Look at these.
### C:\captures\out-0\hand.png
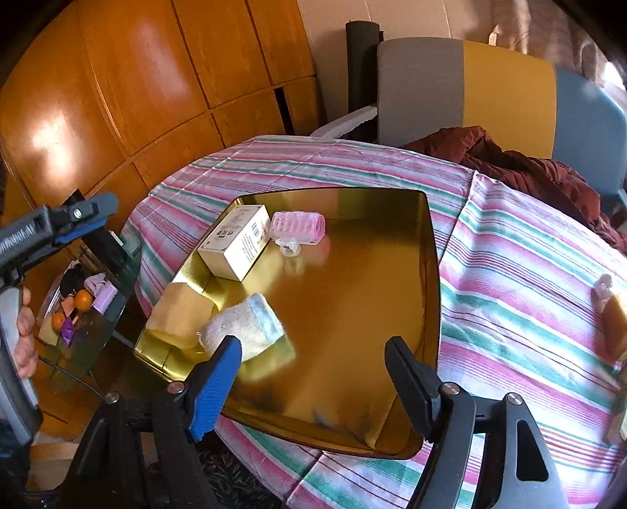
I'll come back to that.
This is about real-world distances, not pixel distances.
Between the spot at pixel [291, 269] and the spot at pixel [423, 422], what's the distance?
~24 cm

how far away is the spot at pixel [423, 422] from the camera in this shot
Close to 6 cm.

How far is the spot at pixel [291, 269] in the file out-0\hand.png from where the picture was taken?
I'd say 29 cm.

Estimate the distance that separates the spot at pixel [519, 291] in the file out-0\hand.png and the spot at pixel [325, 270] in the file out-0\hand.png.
24 cm

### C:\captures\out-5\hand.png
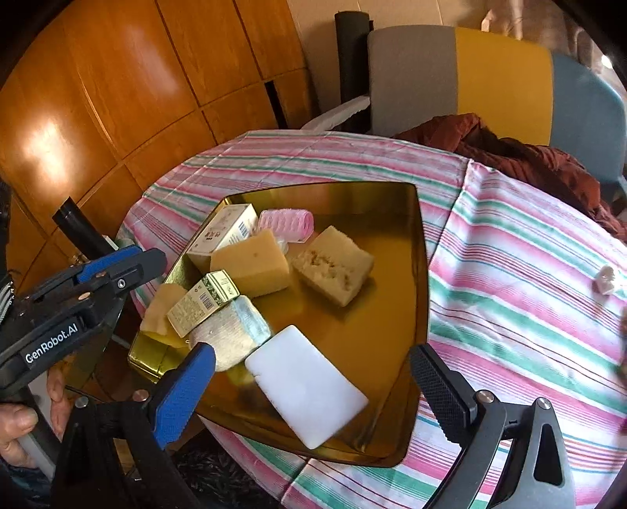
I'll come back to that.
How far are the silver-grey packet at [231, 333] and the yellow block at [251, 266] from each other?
Roughly 7 cm.

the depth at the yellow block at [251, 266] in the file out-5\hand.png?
Roughly 23 cm from the viewpoint.

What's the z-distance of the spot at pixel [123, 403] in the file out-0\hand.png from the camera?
It's about 6 cm away.

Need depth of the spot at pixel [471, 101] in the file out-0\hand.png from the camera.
Close to 55 cm.

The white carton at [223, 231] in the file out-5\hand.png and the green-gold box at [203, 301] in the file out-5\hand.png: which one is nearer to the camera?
The green-gold box.

